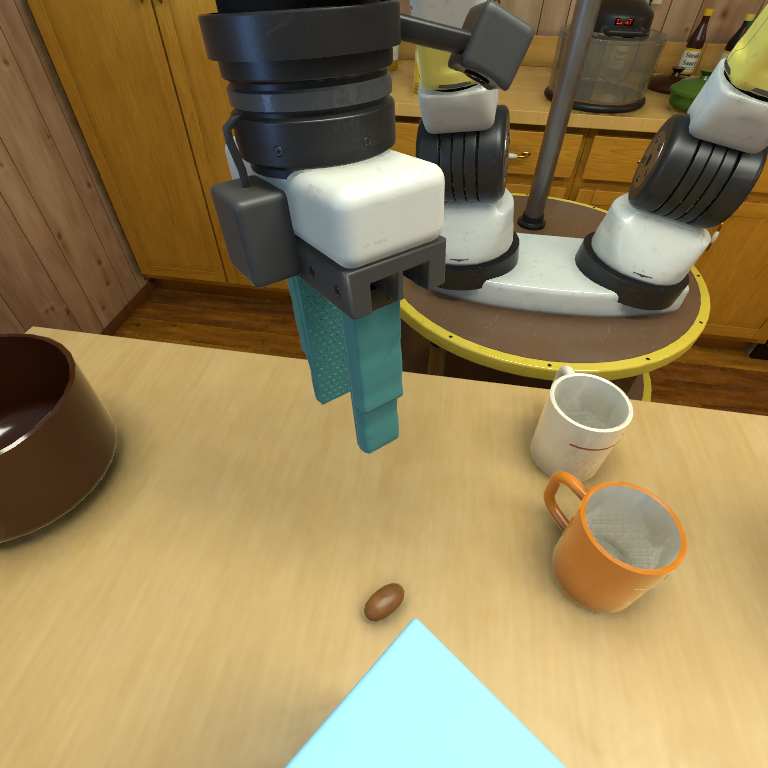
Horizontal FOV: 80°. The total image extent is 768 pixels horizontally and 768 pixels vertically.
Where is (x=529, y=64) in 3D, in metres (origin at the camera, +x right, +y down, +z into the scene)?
(0.583, -1.281, 1.835)

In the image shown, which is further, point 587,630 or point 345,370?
point 587,630

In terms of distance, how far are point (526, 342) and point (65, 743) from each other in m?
0.645

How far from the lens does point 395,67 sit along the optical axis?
1.746 metres

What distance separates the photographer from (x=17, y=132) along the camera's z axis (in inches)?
58.93

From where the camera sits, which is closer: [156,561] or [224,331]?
[156,561]

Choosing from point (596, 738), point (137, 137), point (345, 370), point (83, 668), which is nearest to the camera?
point (345, 370)

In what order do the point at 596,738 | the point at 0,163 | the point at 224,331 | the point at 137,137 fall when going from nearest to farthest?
the point at 596,738 → the point at 0,163 → the point at 137,137 → the point at 224,331

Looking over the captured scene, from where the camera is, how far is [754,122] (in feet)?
1.707

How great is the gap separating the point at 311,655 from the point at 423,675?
0.239 meters

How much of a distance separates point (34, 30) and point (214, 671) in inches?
81.65

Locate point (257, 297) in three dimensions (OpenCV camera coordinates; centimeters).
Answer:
(-62.6, -42.8, 226.5)

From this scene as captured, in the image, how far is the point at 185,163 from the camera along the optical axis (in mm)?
1743

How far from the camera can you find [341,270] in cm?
16.5

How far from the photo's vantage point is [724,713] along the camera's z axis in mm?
350

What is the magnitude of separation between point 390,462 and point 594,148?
1466mm

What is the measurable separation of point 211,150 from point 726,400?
221.7 centimetres

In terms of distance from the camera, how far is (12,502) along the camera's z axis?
390 millimetres

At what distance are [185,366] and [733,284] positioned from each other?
1.993 meters

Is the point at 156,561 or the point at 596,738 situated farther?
the point at 156,561

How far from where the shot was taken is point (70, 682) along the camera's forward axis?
1.173 ft

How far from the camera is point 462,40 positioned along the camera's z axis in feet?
0.590

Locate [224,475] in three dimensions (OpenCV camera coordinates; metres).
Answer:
(-0.171, 0.098, 0.490)
